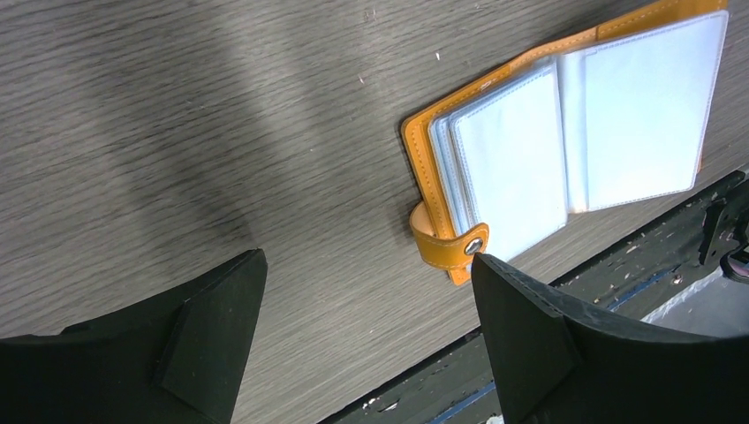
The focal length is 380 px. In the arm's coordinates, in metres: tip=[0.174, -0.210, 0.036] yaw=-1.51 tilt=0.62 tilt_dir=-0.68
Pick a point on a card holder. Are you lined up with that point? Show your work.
Card holder: at (448, 247)
Spot straight below the gripper: (341, 232)
Offset right in the image ≈ 0.035 m
Offset up in the image ≈ -0.001 m
Image right, in the arm's axes = (cos(yaw), sin(yaw)) = (cos(-1.51), sin(-1.51)) = (0.061, -0.998)
Image up, in the arm's axes = (-sin(yaw), cos(yaw)) = (0.998, 0.061)
Move = offset right · image right + offset up · image up = 0.035 · (0.061, -0.998) + (-0.001) · (0.998, 0.061) = (0.001, -0.035) m
Goal = tip + move = (0.174, -0.210) + (0.001, -0.035) = (0.175, -0.245) m
Length of the move = √(0.001² + (-0.035)²) = 0.035 m
Lined up (within 0.02 m)? 0.035 ≥ 0.02, so no
